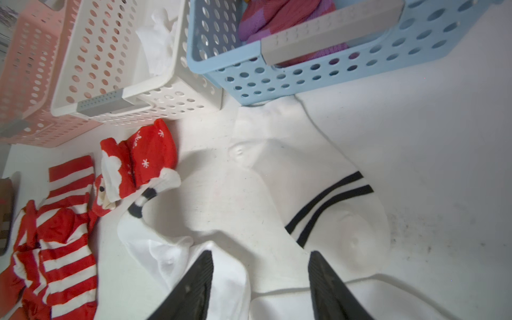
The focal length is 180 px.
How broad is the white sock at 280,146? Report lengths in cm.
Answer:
7.9 cm
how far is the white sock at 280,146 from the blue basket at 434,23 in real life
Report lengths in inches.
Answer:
5.2 in
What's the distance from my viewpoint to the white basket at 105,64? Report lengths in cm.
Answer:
27.9 cm
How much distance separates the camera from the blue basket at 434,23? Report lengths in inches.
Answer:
4.5 in
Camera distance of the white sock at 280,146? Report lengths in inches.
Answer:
7.3 in
